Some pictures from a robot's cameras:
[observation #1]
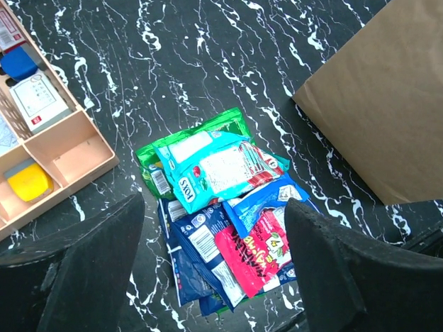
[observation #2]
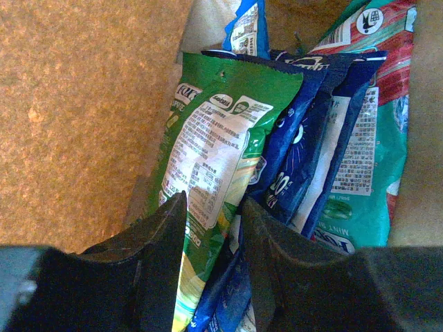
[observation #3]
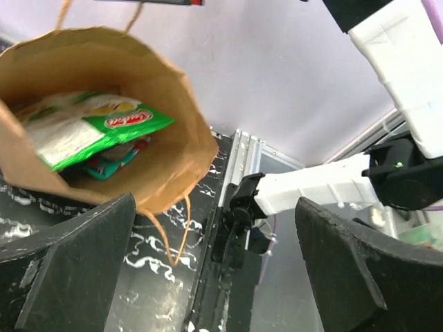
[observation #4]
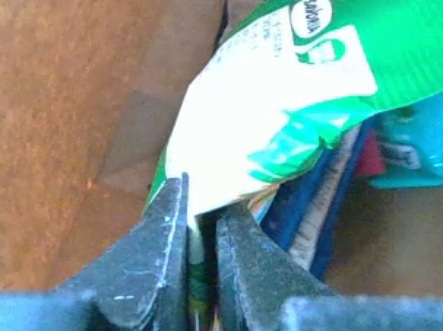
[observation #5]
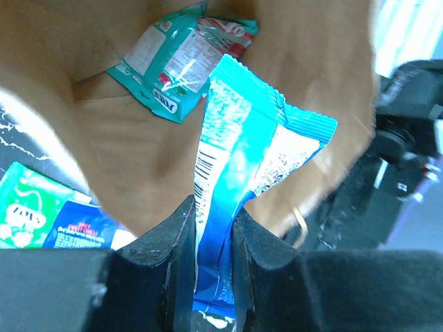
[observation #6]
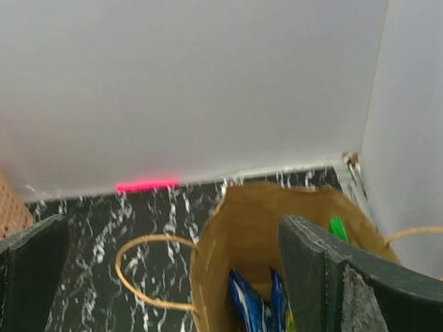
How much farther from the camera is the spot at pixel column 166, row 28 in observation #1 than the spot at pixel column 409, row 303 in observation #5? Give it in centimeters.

47.0 cm

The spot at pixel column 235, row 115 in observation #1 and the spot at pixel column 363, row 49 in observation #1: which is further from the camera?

The spot at pixel column 235, row 115 in observation #1

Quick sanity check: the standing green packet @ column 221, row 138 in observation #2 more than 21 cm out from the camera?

No

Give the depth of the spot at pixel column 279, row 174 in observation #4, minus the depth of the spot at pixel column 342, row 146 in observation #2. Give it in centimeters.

-3.6 cm

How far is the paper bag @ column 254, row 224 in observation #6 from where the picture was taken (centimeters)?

48.9 cm

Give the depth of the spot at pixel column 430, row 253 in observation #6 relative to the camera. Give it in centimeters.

56.5 cm

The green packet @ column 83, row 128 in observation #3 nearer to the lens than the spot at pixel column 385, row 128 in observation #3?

Yes

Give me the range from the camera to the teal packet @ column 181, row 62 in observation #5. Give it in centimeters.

33.4 cm

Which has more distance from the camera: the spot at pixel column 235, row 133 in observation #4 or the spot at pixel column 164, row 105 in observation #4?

The spot at pixel column 164, row 105 in observation #4

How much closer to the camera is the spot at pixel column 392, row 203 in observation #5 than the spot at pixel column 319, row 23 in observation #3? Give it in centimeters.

17.7 cm

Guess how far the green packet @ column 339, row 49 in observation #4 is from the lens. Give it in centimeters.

11.4 cm

